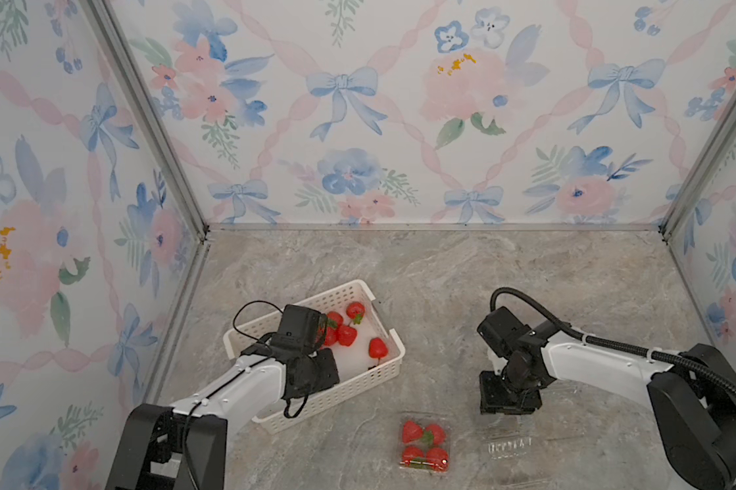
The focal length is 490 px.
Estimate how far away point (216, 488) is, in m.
0.468
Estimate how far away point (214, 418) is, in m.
0.487
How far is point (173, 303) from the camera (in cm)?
115.3
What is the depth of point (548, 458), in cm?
88.0
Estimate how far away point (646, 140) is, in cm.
107.9
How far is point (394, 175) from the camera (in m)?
1.158
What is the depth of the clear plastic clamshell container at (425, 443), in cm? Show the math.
Edges: (398, 443), (452, 443)
Physical span ~ 9.8 cm
Span in pixels = 452 - 398 = 54 px
Distance = focal length * physical span / span in pixels = 490 * 9.8 / 54 = 88.9 cm
